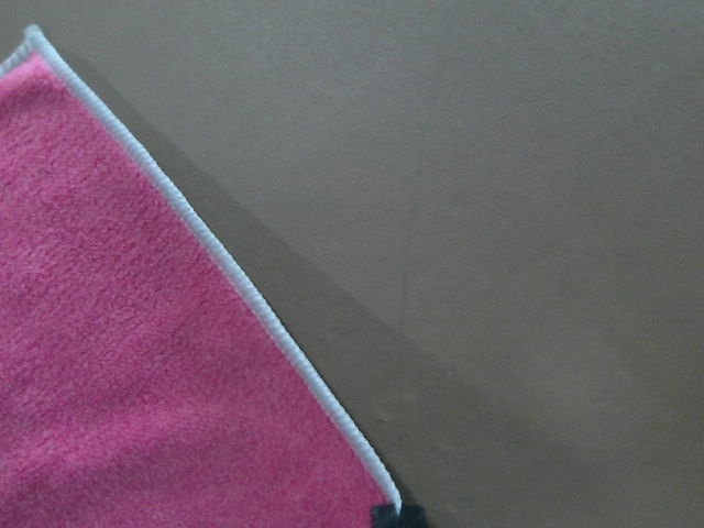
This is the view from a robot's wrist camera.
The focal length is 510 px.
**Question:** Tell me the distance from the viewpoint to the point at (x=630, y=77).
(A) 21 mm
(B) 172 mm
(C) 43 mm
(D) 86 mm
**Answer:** (B) 172 mm

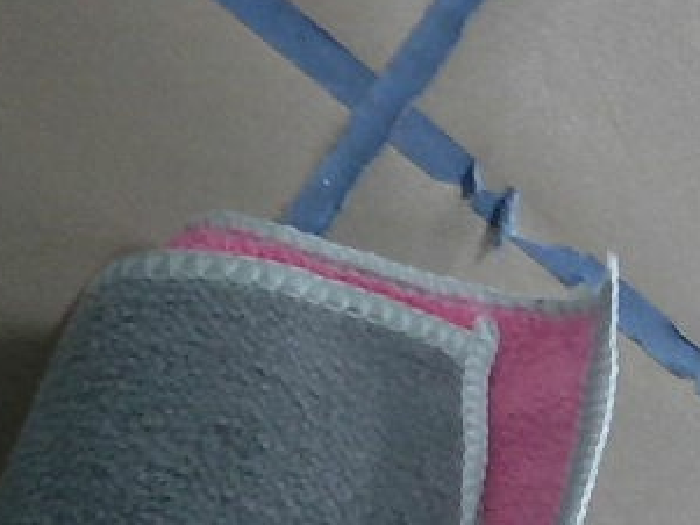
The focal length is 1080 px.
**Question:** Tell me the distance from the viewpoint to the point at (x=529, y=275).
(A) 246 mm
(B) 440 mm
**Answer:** (A) 246 mm

